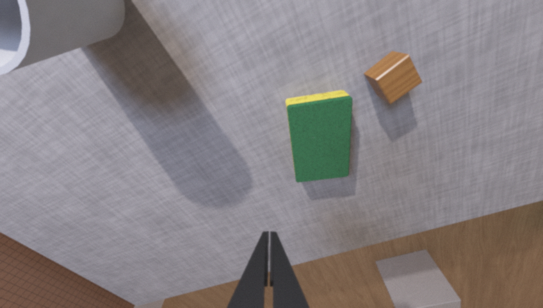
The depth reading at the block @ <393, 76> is 6 inches.
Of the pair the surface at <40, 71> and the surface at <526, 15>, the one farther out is the surface at <40, 71>.
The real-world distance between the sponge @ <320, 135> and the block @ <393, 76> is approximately 3 inches.
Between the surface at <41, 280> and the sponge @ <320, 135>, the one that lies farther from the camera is the surface at <41, 280>.
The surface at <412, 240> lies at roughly 51 inches from the camera.
